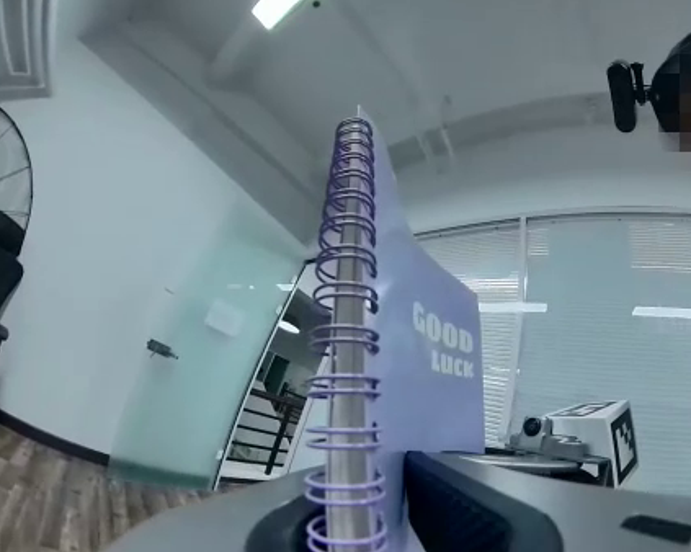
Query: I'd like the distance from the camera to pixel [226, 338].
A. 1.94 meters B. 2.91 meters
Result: A.
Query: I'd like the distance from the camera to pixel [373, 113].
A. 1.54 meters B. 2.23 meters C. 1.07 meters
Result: B.
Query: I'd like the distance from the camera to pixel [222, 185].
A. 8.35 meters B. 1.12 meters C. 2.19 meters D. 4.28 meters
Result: C.
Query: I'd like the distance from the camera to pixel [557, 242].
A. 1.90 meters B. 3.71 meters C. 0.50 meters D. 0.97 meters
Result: D.
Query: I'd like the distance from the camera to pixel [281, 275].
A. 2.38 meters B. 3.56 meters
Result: A.
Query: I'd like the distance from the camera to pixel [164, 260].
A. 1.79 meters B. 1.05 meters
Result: A.
